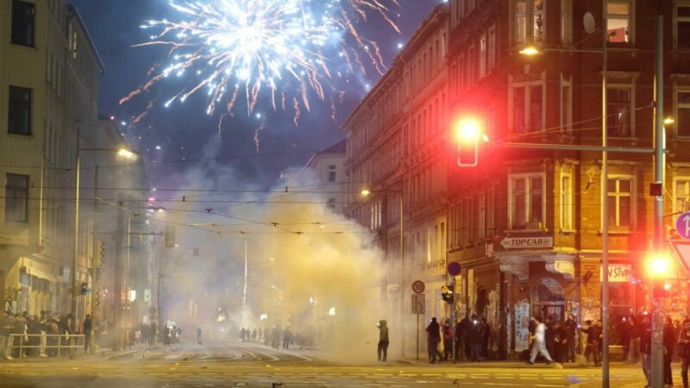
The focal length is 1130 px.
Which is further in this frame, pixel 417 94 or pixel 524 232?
pixel 417 94

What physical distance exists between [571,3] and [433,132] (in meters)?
17.7

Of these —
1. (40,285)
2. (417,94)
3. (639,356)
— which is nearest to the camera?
(639,356)

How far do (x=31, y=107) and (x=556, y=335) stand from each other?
24714 millimetres

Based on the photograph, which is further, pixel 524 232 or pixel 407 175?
pixel 407 175

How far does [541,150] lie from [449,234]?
13912mm

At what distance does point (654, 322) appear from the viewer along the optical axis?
77.5 ft

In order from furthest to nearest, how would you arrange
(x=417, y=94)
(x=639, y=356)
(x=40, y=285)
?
1. (x=417, y=94)
2. (x=40, y=285)
3. (x=639, y=356)

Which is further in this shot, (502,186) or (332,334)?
(332,334)

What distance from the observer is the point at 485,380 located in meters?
30.4

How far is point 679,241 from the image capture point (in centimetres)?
2120

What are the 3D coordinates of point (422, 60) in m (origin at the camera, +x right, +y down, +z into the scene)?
(4.66, -8.05, 68.38)

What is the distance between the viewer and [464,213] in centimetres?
5562

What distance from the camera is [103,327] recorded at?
225 ft

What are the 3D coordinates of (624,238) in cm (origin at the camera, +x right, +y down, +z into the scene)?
(1160, 185, 4706)

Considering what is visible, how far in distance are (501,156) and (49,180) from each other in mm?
22958

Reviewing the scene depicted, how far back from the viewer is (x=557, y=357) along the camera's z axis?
42094 mm

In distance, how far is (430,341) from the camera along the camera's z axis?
4431cm

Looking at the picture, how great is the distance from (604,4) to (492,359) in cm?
1553

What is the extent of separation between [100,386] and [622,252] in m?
27.6

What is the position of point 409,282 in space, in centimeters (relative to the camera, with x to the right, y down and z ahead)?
(403, 555, 7106)

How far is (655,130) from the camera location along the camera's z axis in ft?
81.4

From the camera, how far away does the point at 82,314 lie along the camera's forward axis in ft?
246
